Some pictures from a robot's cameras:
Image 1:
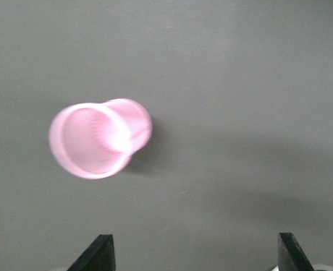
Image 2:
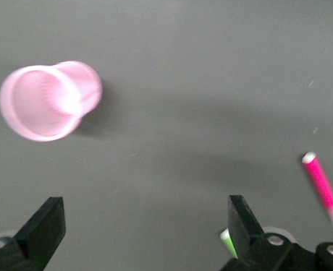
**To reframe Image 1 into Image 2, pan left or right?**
Right.

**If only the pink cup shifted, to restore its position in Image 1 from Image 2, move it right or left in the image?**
Right.

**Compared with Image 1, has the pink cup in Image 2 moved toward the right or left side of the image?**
Left.

